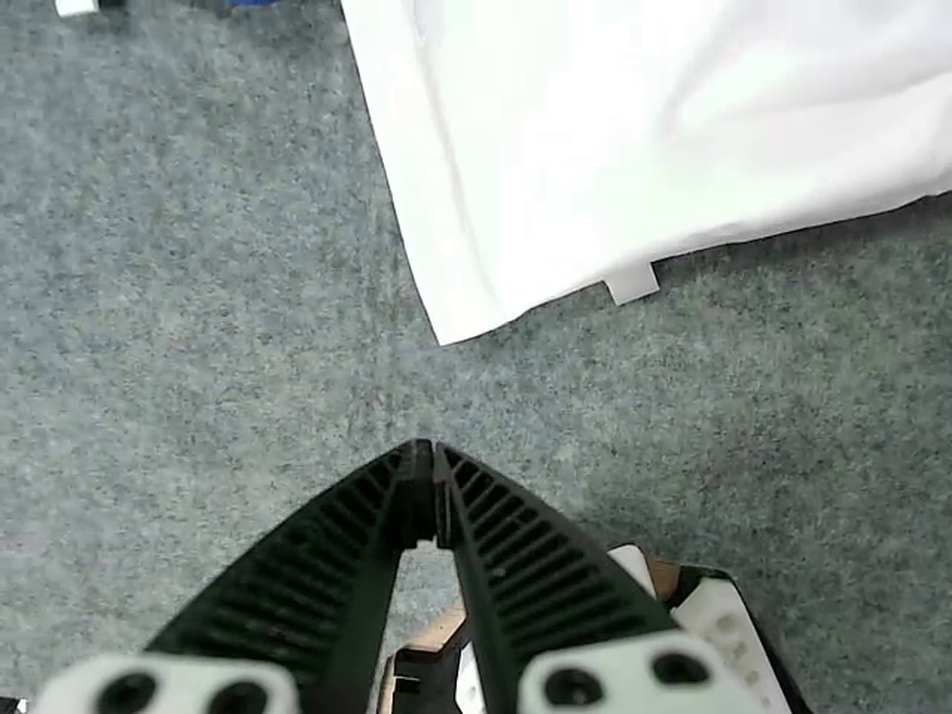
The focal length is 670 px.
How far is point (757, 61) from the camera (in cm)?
18.8
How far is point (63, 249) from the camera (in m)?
0.225
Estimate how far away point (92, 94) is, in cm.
21.2
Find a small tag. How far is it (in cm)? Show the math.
Position in the image: (632, 284)
Edges: (610, 291), (654, 273)
Size in the image = √((654 − 610)² + (291 − 273)²) = 48 px
True size ≈ 1.4 cm
Depth = focal length × true size / size in the image = 670 × 1.4 / 48 = 19.5 cm
